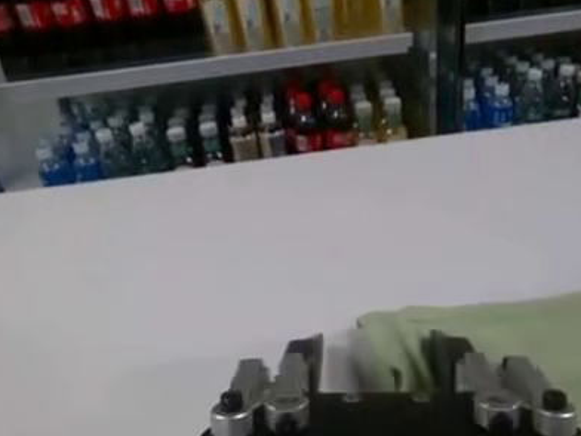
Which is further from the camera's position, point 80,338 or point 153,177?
point 153,177

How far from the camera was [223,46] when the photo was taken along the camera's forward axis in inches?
41.64

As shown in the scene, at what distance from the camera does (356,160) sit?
1.324 ft

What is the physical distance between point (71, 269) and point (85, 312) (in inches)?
1.98

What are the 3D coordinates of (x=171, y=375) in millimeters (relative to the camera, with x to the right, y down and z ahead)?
(-57, 76, 242)

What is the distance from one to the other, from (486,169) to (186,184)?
23.9 cm

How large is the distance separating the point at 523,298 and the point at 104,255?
0.263 metres

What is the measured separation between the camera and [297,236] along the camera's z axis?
325 millimetres

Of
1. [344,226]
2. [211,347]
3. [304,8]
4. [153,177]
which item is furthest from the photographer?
[304,8]

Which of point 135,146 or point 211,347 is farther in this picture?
point 135,146

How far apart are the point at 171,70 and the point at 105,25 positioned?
149 mm

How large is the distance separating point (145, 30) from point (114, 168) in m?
0.311

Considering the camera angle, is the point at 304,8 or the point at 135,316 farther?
the point at 304,8

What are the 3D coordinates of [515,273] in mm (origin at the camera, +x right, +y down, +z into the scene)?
(128, 32, 264)

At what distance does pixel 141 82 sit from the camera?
3.506 feet

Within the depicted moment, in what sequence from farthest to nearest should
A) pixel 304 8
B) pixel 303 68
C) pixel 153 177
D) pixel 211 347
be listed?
pixel 303 68
pixel 304 8
pixel 153 177
pixel 211 347

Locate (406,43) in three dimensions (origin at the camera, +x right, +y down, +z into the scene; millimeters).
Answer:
(251, -374, 1037)

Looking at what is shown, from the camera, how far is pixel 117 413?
9.01 inches

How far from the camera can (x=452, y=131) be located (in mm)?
1068

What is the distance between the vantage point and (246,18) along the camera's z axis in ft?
3.385

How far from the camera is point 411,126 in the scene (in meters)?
1.163

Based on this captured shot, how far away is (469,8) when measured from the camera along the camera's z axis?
1036 millimetres

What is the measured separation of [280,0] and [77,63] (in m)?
0.439
